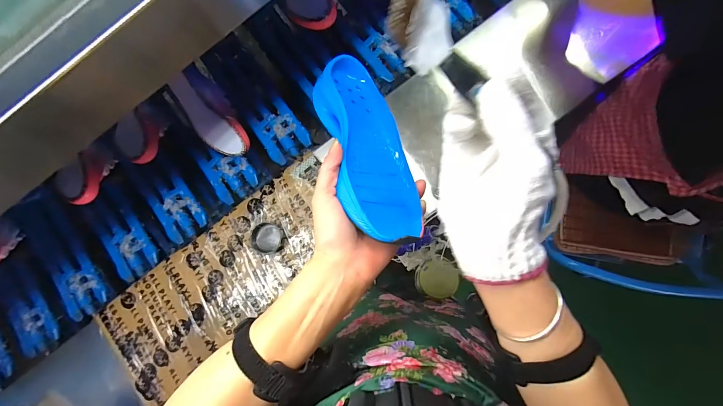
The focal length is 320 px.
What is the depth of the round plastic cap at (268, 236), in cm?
60.9
